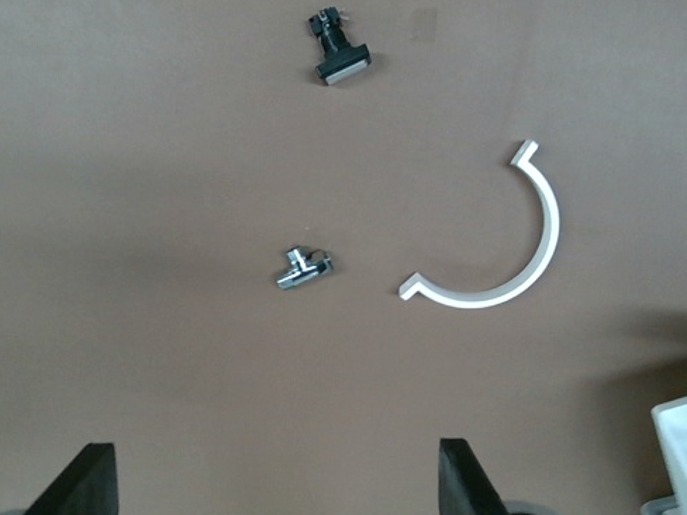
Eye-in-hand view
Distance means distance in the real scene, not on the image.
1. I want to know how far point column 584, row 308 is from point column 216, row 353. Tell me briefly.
That's roughly 39.2 cm.
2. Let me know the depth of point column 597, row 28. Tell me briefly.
It's about 50.0 cm away.
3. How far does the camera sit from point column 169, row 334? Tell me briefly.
Point column 169, row 334 sits about 59.6 cm away.
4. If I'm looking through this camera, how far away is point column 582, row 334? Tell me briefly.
Close to 57.6 cm.
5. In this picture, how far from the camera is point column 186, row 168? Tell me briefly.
Maybe 54.7 cm.
